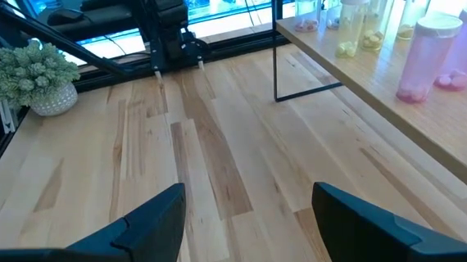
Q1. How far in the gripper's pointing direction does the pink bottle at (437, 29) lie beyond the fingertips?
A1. 105 millimetres

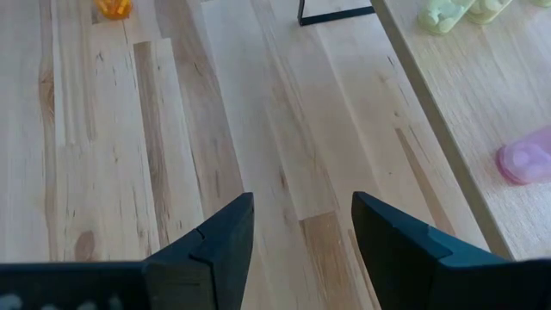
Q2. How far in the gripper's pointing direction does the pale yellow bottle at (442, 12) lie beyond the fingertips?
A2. 99 millimetres

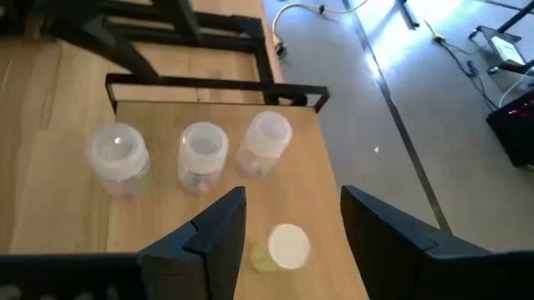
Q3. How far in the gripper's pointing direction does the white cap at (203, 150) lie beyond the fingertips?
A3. 78 millimetres

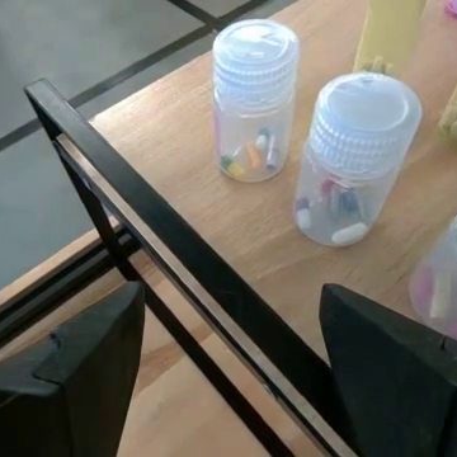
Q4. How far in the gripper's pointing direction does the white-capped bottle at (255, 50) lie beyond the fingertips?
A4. 66 millimetres

